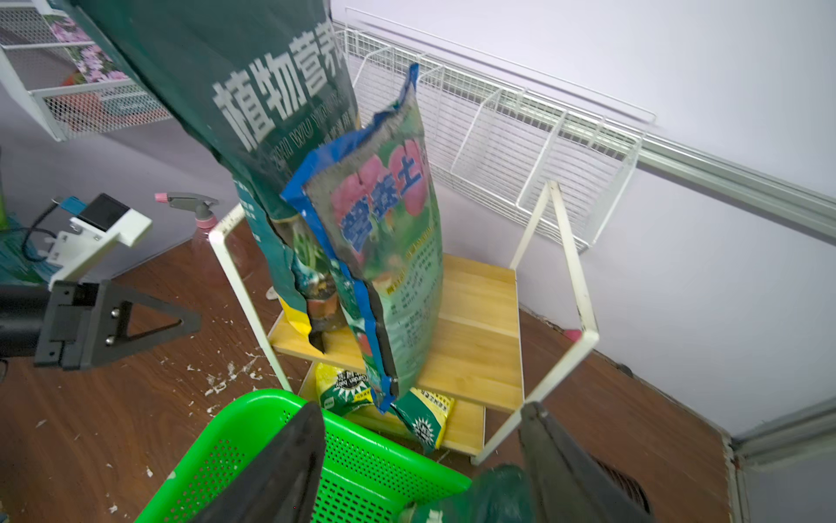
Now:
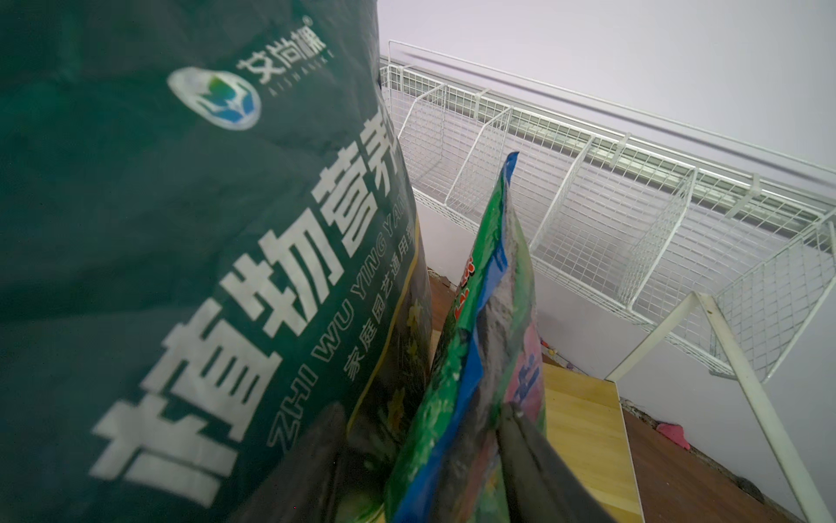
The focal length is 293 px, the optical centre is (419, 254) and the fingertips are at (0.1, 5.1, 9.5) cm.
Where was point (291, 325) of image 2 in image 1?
[279, 111]
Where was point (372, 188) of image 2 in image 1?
[323, 65]
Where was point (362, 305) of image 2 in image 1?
[317, 131]
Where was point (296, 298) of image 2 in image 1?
[281, 98]
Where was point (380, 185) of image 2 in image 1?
[328, 67]
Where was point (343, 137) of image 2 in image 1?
[305, 25]
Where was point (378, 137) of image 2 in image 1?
[326, 37]
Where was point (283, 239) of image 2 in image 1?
[275, 61]
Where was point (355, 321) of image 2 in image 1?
[314, 137]
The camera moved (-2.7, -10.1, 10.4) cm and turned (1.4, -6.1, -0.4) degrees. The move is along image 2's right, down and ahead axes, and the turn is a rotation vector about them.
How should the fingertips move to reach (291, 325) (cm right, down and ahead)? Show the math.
In image 1: (279, 111)
Lens distortion: small, but non-square pixels can throw off triangulation
Depth by eye: about 9.0 cm
Right of the camera: about -3.9 cm
Down from the camera: about 2.0 cm
Offset = (right, down, depth) - fingertips = (-3.9, 2.0, 9.0) - (0.1, 5.1, 9.5) = (-4.0, -3.1, -0.5) cm
If I closed now, would that point be between the fingertips? no
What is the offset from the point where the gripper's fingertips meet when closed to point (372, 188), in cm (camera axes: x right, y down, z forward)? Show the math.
In image 1: (323, 65)
Lens distortion: small, but non-square pixels can throw off triangulation
Depth by eye: about 12.8 cm
Right of the camera: about -2.0 cm
Down from the camera: about -2.7 cm
Offset = (right, down, depth) - fingertips = (-2.0, -2.7, 12.8) - (0.1, 5.1, 9.5) = (-2.1, -7.8, 3.3) cm
If I closed now, would that point be between the fingertips? no
